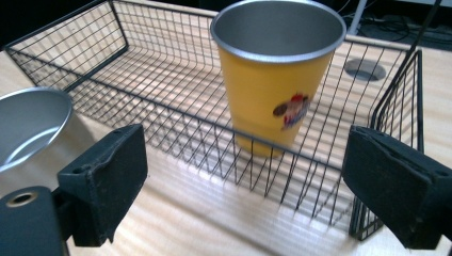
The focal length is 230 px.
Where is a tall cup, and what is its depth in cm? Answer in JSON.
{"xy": [278, 36], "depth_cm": 19.2}
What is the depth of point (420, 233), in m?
0.061
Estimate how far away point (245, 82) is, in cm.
14.7
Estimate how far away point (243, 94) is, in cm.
15.7
